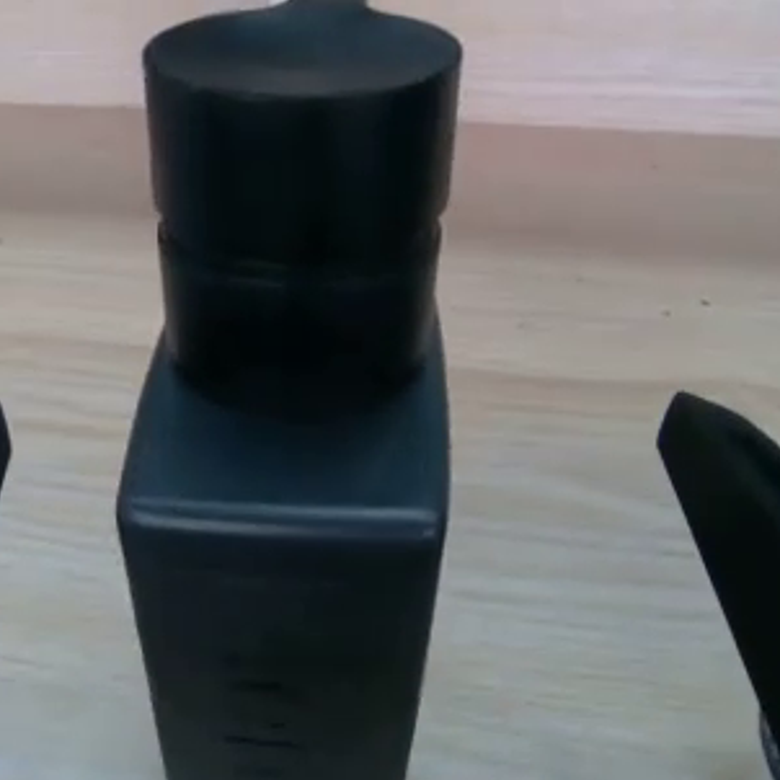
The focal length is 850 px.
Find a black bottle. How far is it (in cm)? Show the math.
Pixel: (285, 481)
Endpoints: (132, 435), (447, 445)
Apparent size = √((447 - 132)² + (445 - 435)²) = 315 px
True size ≈ 3.3 cm
Depth = focal length × true size / apparent size = 850 × 3.3 / 315 = 8.9 cm
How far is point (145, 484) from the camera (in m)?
0.084
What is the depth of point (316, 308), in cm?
7.8
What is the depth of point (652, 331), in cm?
28.0
